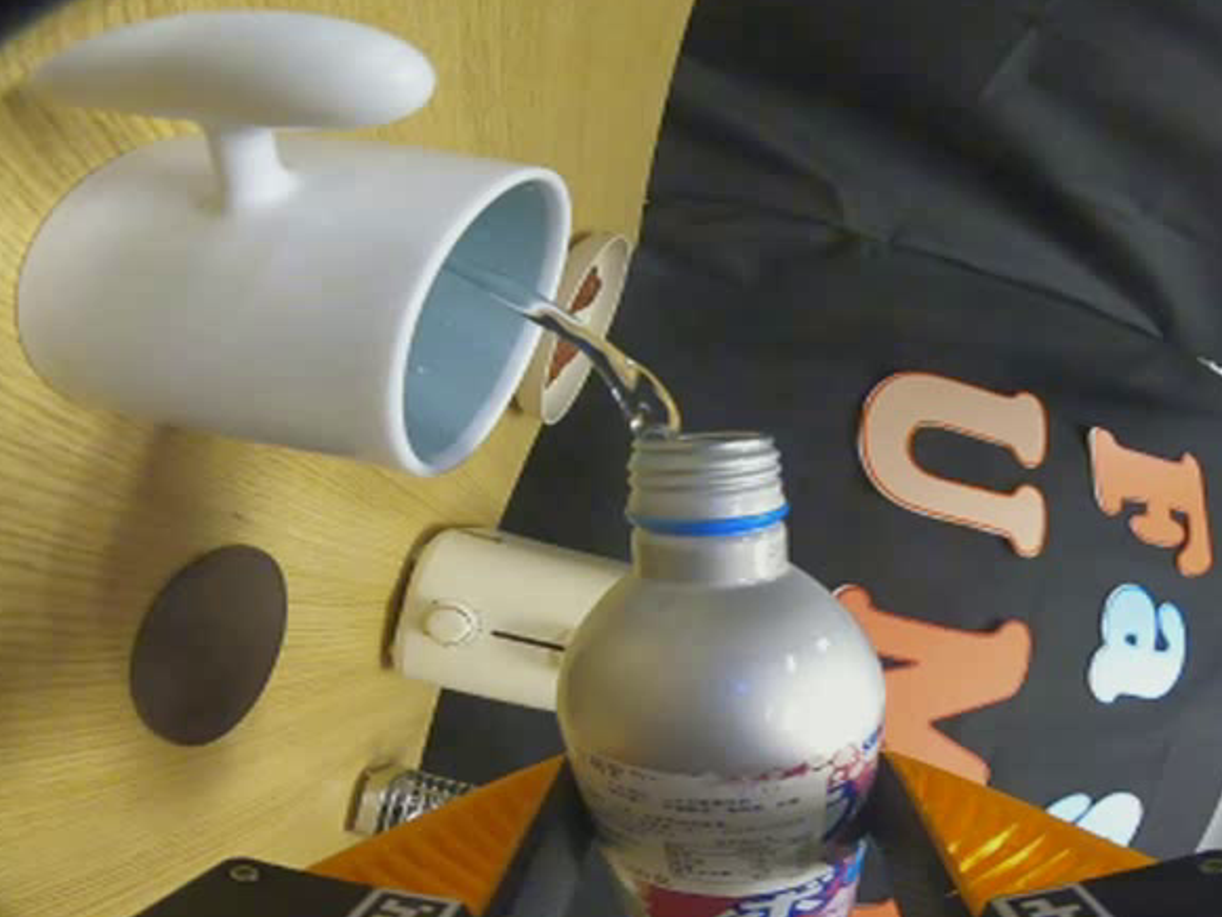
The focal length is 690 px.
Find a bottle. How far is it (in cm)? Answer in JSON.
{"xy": [724, 690], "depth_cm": 10.6}
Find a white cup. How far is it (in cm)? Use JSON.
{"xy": [247, 301], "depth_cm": 7.9}
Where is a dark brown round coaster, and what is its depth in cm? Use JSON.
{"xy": [219, 613], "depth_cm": 19.5}
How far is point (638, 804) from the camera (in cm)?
11.2
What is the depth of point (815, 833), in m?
0.114
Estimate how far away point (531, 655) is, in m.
0.423
